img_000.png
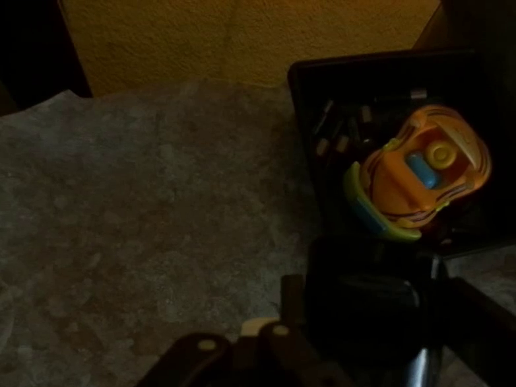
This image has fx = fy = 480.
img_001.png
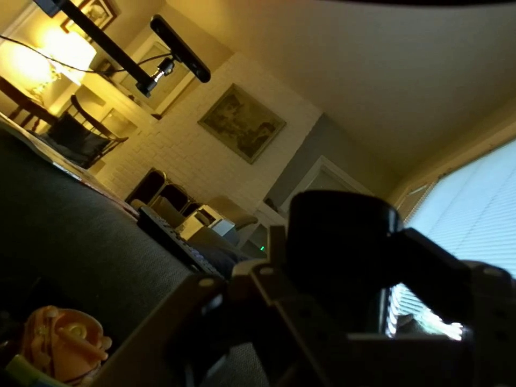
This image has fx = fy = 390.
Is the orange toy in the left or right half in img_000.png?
right

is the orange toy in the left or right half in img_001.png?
left

